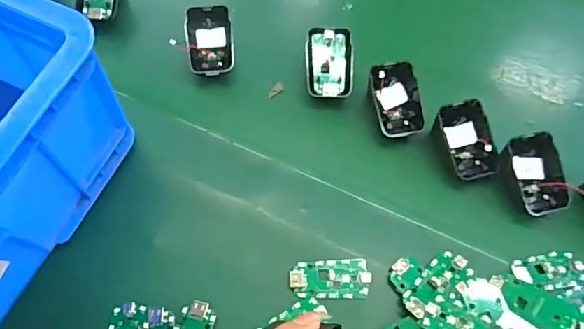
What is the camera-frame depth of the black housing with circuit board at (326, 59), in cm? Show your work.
Edges: (328, 28), (328, 99)
Real span parallel to the image plane ≈ 7.0 cm
Span in the image = 99 - 28 = 71 px
Focal length ≈ 490 px
Distance from the camera = focal length · real span / span in the image = 490 · 7.0 / 71 = 48.3 cm
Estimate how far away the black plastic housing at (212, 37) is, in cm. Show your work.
Edges: (206, 6), (212, 77)
Real span parallel to the image plane ≈ 7.0 cm
Span in the image = √((212 - 206)² + (77 - 6)²) = 71 px
Distance from the camera = focal length · real span / span in the image = 490 · 7.0 / 71 = 48.3 cm
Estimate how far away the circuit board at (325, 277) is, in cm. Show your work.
Edges: (288, 281), (371, 278)
Real span parallel to the image plane ≈ 6.8 cm
Span in the image = √((371 - 288)² + (281 - 278)²) = 83 px
Distance from the camera = focal length · real span / span in the image = 490 · 6.8 / 83 = 40.1 cm
